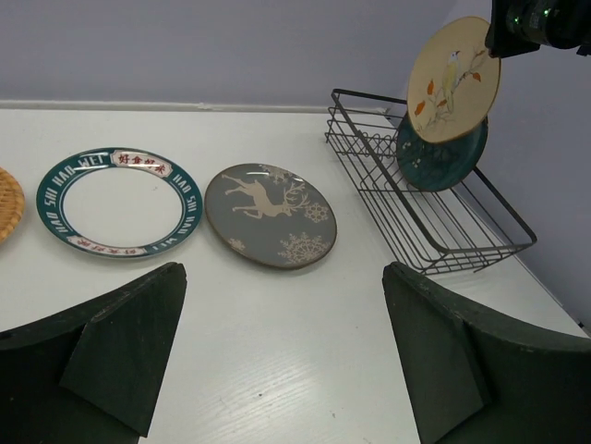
closer to camera (the surface at (258, 293) vs the surface at (153, 280)) = the surface at (153, 280)
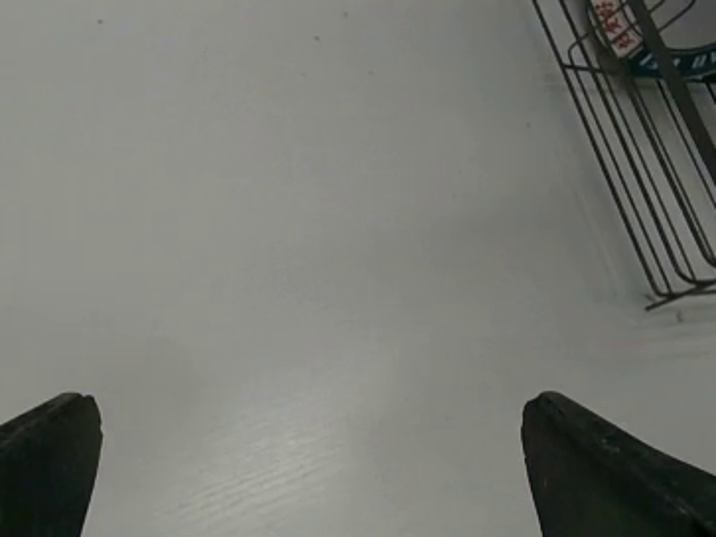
closer to camera (the surface at (381, 399) vs the surface at (182, 492)) = the surface at (182, 492)
